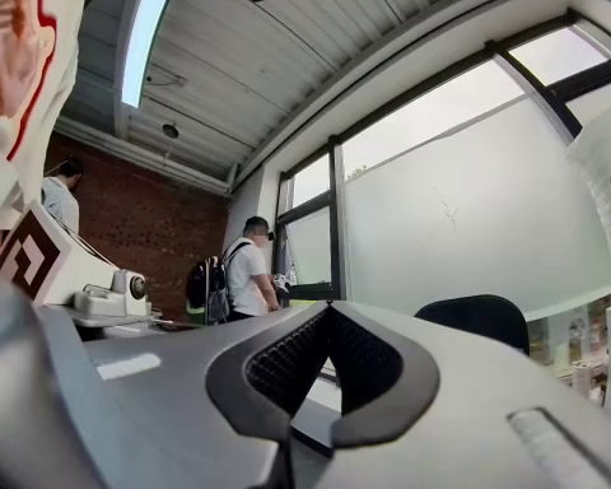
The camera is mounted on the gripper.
<question>Could you check which is nearer to the camera, the spot at <218, 229> or the chair located at <477, 317>?</question>
<answer>the chair located at <477, 317></answer>
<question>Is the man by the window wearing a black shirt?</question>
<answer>No, his shirt is white.</answer>
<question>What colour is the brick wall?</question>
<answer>Reddish brown</answer>
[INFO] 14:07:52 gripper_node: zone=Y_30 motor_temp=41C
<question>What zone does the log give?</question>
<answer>The log gives the zone as Y_30.</answer>
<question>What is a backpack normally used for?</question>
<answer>Carrying belongings</answer>
